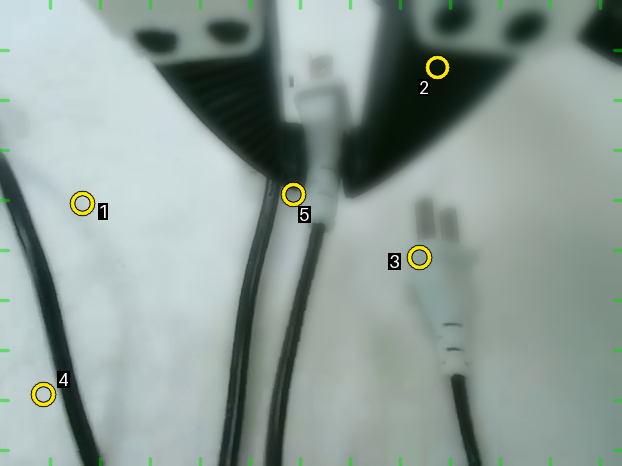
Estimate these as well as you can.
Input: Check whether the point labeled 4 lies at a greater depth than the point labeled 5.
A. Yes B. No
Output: B
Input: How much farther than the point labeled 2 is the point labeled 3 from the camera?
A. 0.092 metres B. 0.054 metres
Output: B
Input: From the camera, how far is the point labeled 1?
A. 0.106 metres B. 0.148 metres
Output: B
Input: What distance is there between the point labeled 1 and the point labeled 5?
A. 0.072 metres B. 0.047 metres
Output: A
